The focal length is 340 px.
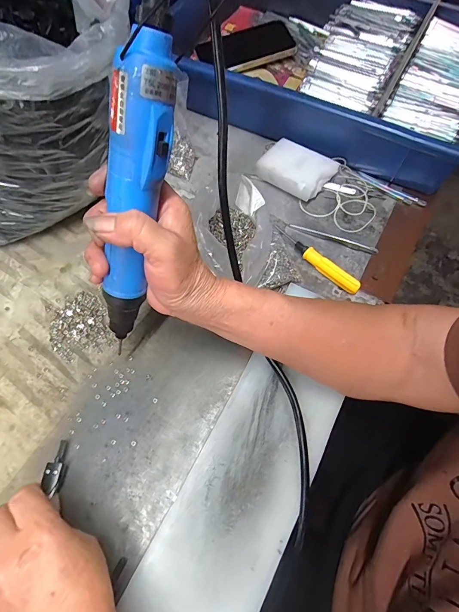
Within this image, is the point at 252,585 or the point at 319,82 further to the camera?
the point at 319,82

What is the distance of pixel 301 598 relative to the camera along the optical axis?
0.352m

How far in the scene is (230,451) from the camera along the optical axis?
0.297 meters

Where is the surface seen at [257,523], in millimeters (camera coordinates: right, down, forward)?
(22, 174, 276)

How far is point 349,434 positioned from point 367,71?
17.58 inches

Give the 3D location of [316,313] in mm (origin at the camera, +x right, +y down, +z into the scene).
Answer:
(69, 6, 274)

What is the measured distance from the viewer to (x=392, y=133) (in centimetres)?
36.2

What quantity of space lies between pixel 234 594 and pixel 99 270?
25.6cm

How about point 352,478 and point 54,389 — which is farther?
point 352,478

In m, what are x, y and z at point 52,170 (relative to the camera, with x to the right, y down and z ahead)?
(-0.157, -0.120, 0.304)

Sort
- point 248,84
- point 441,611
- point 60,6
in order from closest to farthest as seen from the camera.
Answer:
point 441,611 < point 60,6 < point 248,84

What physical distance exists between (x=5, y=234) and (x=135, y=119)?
255 mm

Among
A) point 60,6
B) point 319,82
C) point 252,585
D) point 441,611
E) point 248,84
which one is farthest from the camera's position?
point 319,82

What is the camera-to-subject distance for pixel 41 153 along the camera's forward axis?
28.4 centimetres

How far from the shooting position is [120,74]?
7.12 inches

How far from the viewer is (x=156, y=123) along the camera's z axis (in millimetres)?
192

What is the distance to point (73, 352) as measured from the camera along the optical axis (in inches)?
13.47

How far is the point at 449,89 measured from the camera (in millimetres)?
411

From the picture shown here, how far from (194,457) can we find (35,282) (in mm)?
251

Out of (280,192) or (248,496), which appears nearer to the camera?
(248,496)

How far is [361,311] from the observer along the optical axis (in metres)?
0.288

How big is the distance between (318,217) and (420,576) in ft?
1.117

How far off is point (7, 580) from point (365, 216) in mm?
450
